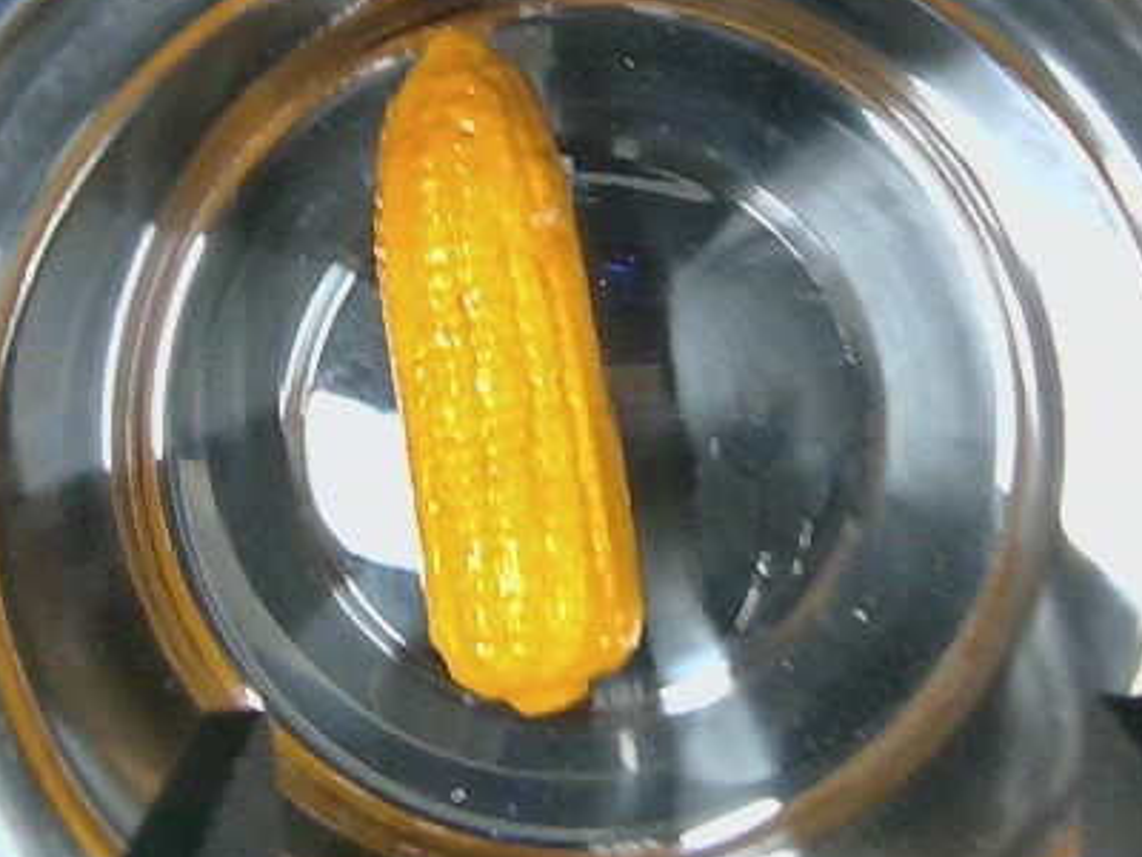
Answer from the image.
Give the true size of the corn along its longest axis. Measure in cm.
approximately 14.0 cm

What width must the gripper clear to close on the corn (cm)?
approximately 4.1 cm

Please tell me the depth of the pot as seen from the camera. Measure in cm.
approximately 28.9 cm

